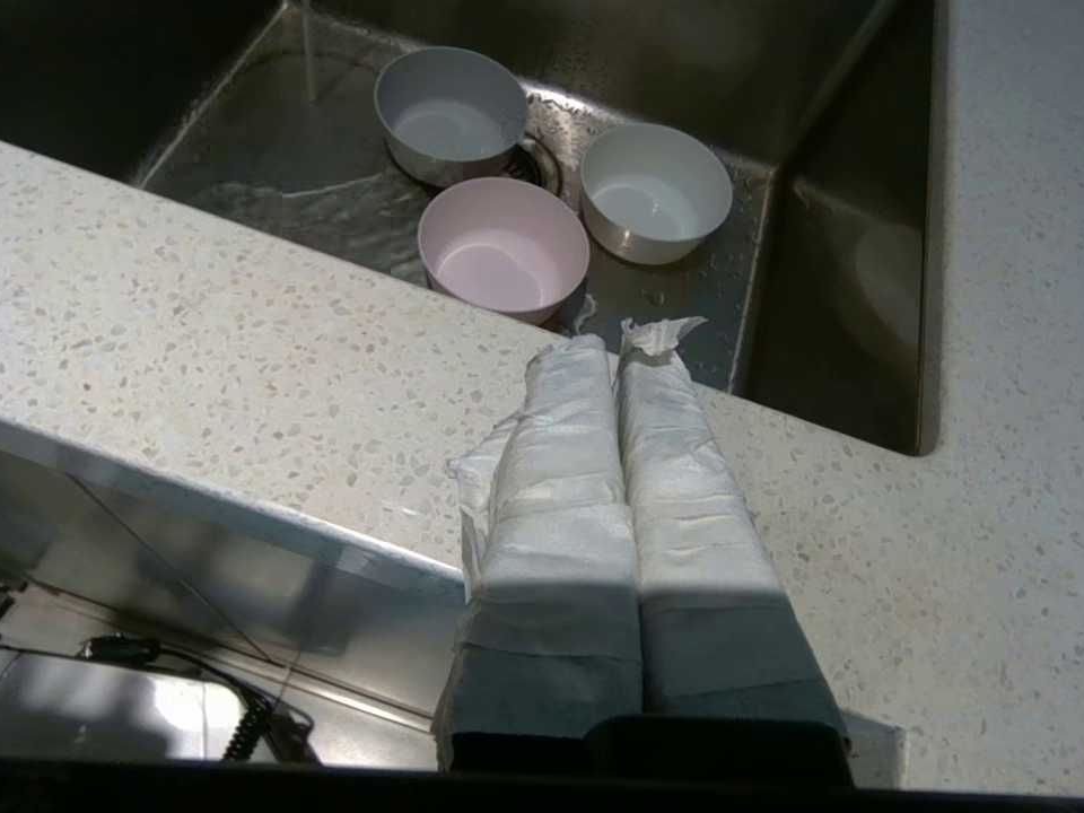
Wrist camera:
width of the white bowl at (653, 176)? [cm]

11.9

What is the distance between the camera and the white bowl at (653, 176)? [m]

0.609

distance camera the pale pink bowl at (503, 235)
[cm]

55.8

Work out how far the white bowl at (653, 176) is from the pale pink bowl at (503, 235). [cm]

14.6

